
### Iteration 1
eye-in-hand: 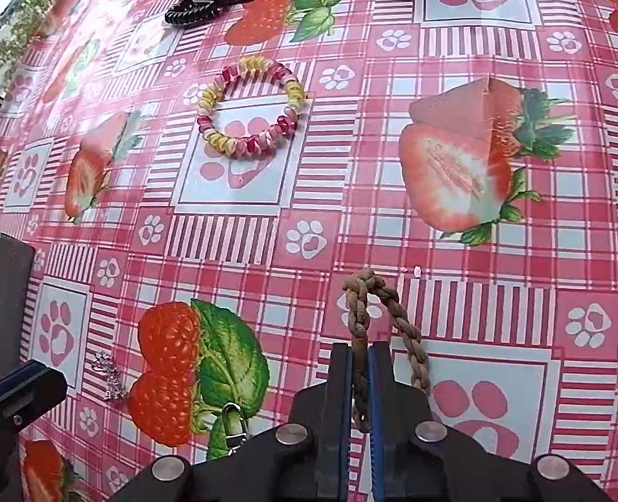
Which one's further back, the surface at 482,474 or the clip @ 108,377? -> the clip @ 108,377

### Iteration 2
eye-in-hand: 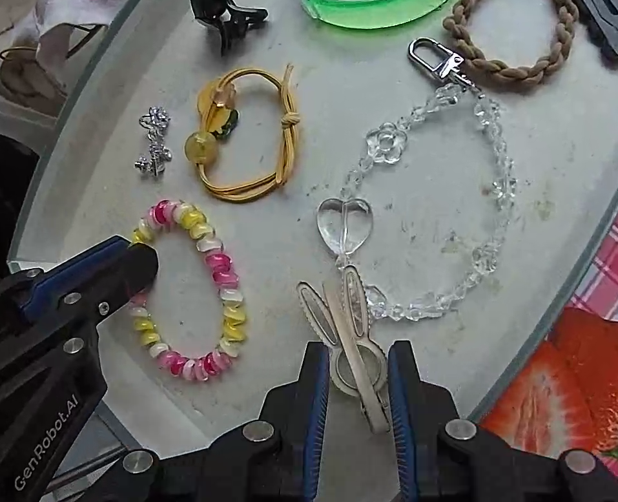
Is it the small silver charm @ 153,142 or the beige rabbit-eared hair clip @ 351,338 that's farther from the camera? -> the small silver charm
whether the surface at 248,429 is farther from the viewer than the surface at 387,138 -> no
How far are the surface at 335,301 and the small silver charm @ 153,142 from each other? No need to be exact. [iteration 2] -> 11 centimeters
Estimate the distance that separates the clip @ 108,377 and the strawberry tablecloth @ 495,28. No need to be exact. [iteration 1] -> 30 centimeters
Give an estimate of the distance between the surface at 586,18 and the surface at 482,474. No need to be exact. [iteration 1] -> 24 centimeters
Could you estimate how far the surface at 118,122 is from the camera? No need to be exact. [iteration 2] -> 19 centimeters
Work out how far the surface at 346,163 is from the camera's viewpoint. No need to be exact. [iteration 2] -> 14 centimeters
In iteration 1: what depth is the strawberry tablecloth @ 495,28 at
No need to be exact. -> 18 centimeters
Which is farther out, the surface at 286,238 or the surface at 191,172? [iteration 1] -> the surface at 191,172
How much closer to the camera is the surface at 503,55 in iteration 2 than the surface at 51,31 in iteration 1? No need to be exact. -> 28 centimeters
